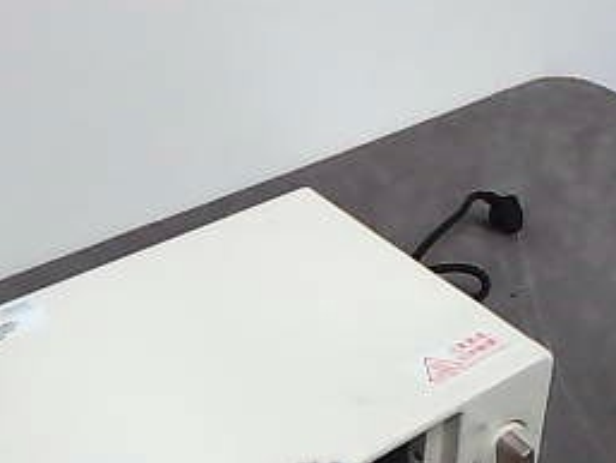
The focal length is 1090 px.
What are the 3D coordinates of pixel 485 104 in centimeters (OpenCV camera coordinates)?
(19.5, -13.9, 120.0)

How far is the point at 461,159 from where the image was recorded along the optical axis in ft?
3.613

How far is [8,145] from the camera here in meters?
0.894

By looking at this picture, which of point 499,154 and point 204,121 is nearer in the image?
point 204,121

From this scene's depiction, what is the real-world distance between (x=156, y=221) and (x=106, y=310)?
0.475m

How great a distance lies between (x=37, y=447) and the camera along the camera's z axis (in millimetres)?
474

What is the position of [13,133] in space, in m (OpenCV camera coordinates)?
(-0.240, -0.080, 0.893)

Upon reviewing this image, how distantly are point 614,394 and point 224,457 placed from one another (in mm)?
427

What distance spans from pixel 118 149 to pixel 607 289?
439 millimetres

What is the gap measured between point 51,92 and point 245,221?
13.28 inches

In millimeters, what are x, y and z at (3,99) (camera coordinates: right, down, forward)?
(-241, -104, 873)

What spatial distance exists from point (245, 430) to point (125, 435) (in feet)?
0.174

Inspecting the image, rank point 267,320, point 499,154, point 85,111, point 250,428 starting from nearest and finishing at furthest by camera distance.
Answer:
point 250,428
point 267,320
point 85,111
point 499,154

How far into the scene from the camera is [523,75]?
1.255 metres

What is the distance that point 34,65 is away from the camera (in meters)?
0.878

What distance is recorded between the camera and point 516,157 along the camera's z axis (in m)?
1.099

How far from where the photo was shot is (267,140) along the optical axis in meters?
1.067

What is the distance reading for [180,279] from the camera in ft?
1.903

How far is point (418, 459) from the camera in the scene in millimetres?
523

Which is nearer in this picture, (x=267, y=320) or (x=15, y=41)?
(x=267, y=320)

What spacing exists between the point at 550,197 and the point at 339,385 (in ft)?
1.892

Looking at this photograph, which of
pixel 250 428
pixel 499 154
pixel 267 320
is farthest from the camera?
pixel 499 154
